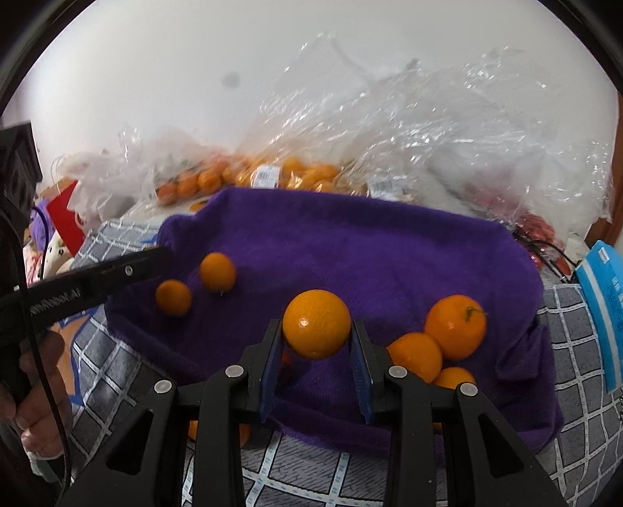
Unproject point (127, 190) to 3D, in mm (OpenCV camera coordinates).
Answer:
(-278, -110, 259)

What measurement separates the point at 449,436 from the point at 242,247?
0.761 ft

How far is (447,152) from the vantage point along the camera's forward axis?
191 mm

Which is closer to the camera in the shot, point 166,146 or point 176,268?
point 176,268

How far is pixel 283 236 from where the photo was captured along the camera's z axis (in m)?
0.248

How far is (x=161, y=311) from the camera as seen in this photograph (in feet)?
0.560

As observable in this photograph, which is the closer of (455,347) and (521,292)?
(455,347)

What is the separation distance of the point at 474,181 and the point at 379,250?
12.7 cm

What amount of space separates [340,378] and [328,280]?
0.085m

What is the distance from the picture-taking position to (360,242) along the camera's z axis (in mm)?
234

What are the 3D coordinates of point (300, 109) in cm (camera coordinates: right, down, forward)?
(-2.0, -20.6, 27.0)

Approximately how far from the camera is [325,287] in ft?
0.642

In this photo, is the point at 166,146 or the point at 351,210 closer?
the point at 351,210

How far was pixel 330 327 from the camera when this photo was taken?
105 mm

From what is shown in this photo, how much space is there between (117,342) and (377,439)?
0.228 meters

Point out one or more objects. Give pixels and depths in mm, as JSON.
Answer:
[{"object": "orange", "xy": [315, 324], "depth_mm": 104}]

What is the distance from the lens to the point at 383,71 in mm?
250

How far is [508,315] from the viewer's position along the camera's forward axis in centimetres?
14.0
